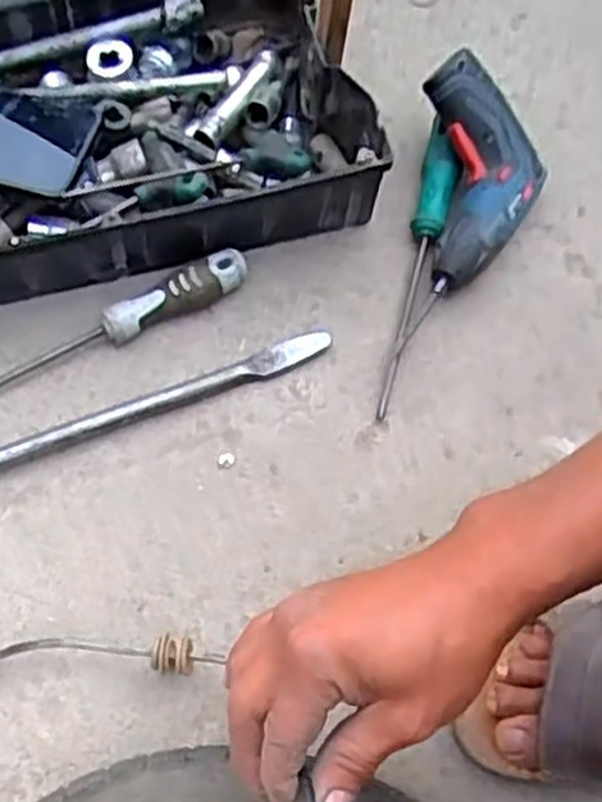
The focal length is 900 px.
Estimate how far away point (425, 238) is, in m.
0.639
